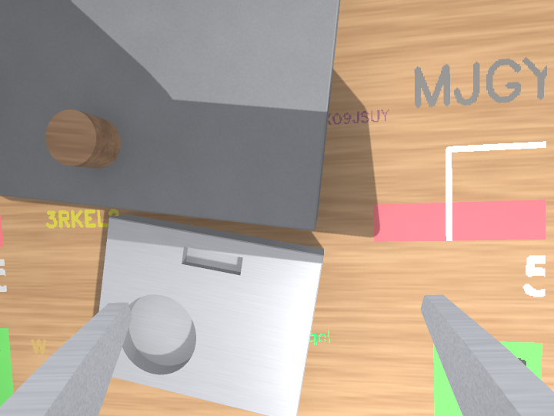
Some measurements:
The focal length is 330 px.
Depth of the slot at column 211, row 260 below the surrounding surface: 5 mm
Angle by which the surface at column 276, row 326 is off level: 0°
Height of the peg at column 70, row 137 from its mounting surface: 13 mm
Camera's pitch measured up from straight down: 9°
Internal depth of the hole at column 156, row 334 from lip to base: 8 mm
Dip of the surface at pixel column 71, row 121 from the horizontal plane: 0°
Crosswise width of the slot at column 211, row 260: 8 mm
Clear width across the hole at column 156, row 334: 39 mm
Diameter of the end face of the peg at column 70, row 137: 18 mm
